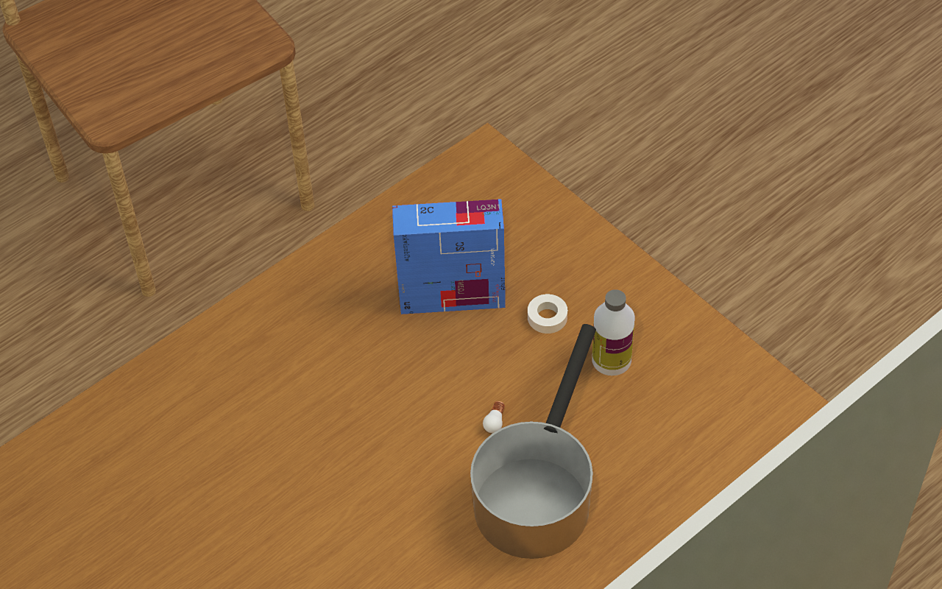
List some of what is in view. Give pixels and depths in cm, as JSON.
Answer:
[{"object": "box", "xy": [450, 255], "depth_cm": 265.2}, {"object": "pot", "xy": [536, 477], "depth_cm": 257.1}]

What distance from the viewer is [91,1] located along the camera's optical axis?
3453mm

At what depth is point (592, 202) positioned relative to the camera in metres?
3.713

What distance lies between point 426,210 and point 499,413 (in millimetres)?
318

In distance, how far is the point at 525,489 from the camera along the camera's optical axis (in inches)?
100.73

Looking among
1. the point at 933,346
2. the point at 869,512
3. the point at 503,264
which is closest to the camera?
the point at 933,346

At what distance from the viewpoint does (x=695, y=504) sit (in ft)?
8.337

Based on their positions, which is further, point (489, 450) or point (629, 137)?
point (629, 137)

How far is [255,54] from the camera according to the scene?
3355mm

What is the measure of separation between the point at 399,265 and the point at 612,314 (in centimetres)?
33.1

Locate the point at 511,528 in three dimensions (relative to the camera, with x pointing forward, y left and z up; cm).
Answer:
(243.3, -5.6, -32.0)

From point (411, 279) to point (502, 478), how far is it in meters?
0.342

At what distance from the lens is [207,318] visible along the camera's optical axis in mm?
2766

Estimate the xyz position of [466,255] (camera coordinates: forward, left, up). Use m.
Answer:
(2.654, 0.006, 0.058)

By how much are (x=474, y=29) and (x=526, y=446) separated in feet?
5.528

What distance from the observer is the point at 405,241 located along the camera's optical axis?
2.620 m

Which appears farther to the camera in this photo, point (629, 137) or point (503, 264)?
point (629, 137)

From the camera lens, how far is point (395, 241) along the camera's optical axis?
103.03 inches
